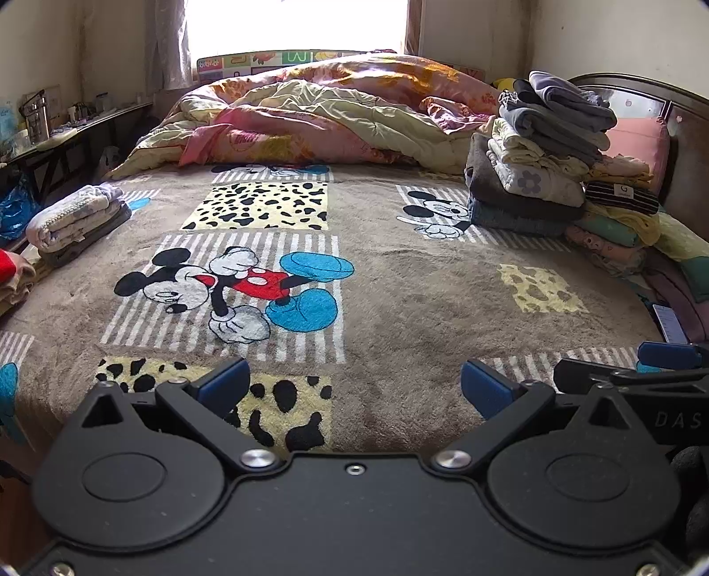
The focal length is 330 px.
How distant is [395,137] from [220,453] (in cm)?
93.5

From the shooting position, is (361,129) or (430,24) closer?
(361,129)

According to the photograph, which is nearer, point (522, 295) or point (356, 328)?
point (356, 328)

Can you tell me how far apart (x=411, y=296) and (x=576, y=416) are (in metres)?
0.386

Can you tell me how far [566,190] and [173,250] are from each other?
30.26 inches

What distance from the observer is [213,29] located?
4.348ft

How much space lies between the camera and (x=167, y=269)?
47.1 cm

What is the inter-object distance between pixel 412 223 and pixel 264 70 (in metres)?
1.485

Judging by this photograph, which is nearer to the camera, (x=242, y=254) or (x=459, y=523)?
(x=459, y=523)

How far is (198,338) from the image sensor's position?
0.364m

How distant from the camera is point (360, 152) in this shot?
0.889 meters

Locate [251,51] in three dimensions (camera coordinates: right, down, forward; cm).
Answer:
(-58.3, -132.7, 144.6)

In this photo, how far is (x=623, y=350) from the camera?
366 millimetres

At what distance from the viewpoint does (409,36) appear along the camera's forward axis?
56.84 inches

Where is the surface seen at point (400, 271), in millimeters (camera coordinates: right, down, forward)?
(70, -23, 501)

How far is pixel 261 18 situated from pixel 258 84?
0.757m

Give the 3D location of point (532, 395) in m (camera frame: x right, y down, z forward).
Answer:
(0.052, 0.032, 0.083)

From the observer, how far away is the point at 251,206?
0.659 m

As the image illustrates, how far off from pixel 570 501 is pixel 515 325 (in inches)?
16.18

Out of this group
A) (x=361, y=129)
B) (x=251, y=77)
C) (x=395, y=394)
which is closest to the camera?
(x=395, y=394)

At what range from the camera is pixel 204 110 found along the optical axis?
0.965 meters

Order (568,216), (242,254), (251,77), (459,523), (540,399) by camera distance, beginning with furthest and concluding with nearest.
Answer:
(251,77), (568,216), (242,254), (540,399), (459,523)

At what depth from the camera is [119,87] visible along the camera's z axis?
4.500 ft
